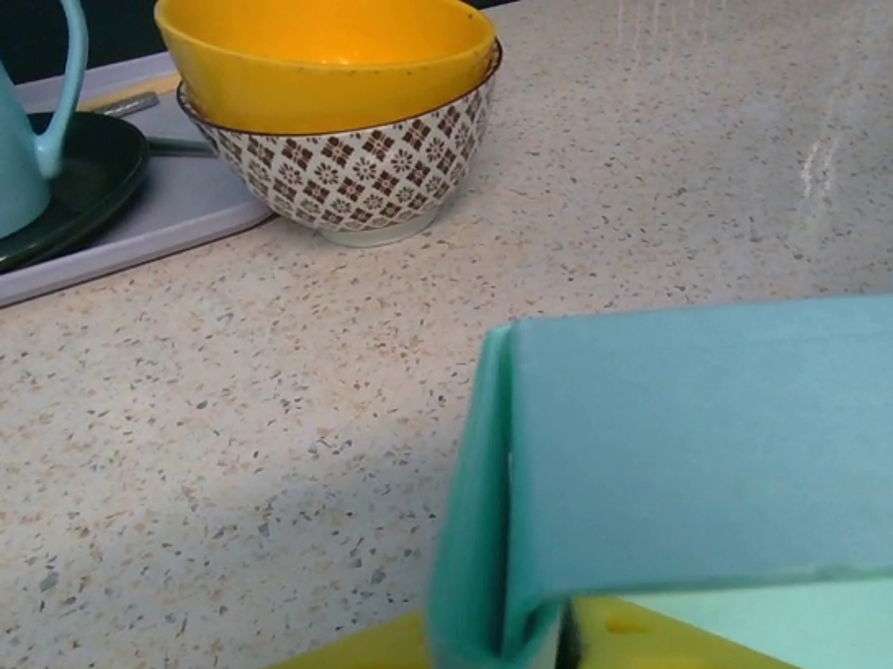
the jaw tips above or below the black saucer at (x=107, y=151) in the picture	Below
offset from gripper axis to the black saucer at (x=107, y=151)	Left: 19.5 cm, then up: 4.0 cm
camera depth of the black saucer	28.6 cm
